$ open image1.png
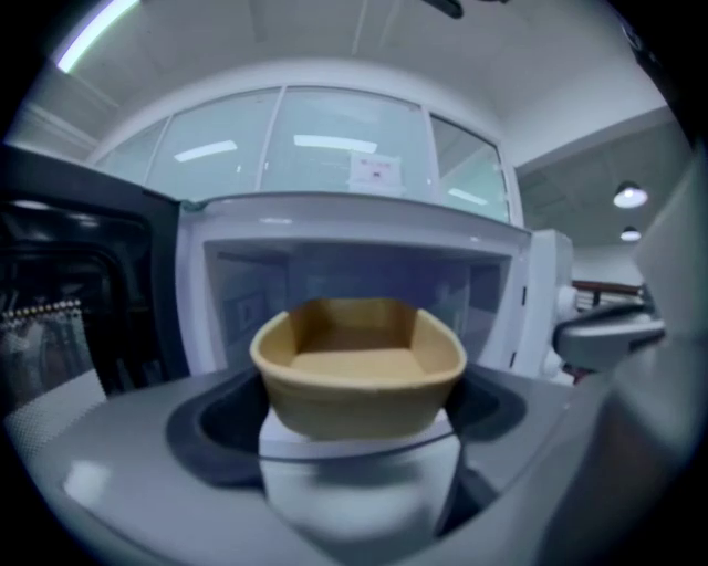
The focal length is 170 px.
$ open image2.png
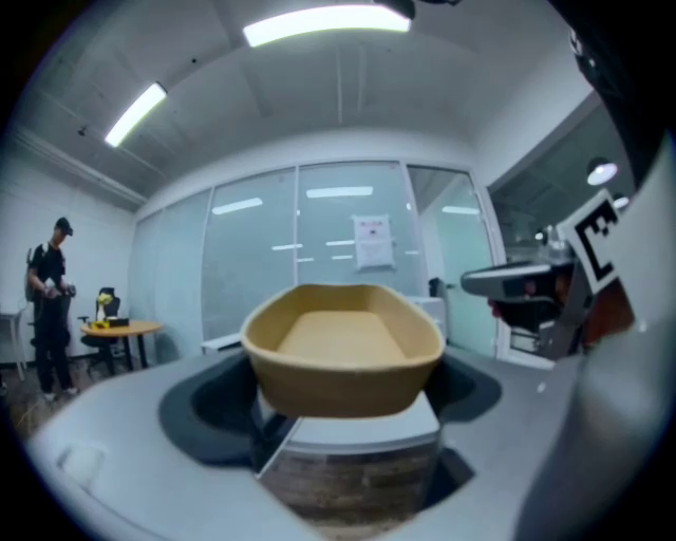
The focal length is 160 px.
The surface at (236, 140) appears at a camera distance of 1570 millimetres.
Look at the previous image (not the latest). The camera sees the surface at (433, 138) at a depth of 911 millimetres.
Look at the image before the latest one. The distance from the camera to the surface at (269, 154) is 762 millimetres.
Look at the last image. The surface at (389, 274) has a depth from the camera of 1273 millimetres.
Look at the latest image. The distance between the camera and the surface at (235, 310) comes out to 1271 millimetres.
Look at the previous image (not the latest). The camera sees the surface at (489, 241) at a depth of 121 millimetres.
